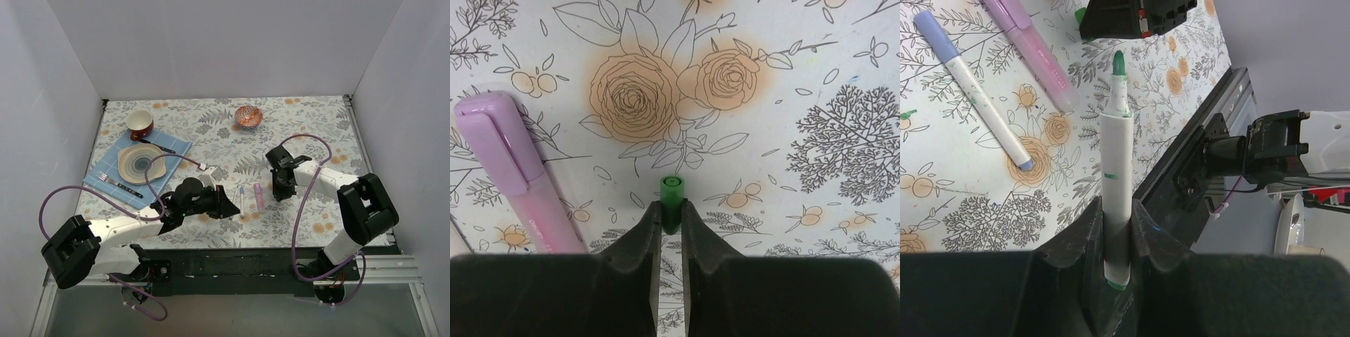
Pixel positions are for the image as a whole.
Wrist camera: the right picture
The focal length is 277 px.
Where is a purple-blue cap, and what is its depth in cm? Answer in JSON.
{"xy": [937, 36], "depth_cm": 17.9}
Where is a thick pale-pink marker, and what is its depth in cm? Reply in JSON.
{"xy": [1034, 49], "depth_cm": 22.3}
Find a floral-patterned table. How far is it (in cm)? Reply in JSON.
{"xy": [942, 196], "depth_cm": 18.4}
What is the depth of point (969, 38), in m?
0.200
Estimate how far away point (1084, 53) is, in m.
0.279
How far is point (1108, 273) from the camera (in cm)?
12.3
